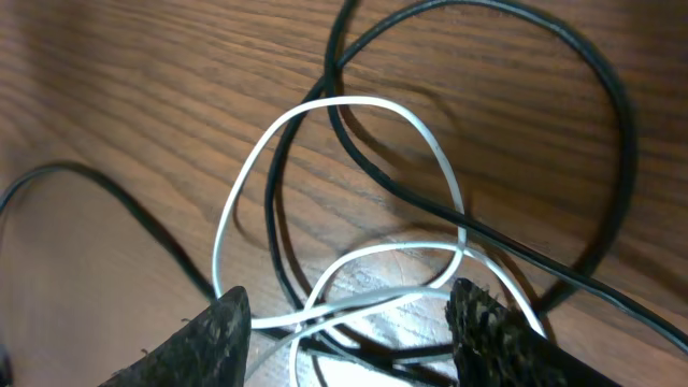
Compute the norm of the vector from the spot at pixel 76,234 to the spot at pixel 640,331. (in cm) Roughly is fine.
30 centimeters or so.

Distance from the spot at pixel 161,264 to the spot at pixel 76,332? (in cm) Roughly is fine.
It comes to 9 centimeters.

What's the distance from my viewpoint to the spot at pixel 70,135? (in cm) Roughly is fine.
Somewhere near 23 centimeters.

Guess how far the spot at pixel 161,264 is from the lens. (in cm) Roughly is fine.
20 centimeters, roughly.

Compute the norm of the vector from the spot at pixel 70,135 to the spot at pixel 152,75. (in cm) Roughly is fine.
Best guess: 8 centimeters.

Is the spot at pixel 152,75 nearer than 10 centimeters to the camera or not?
no

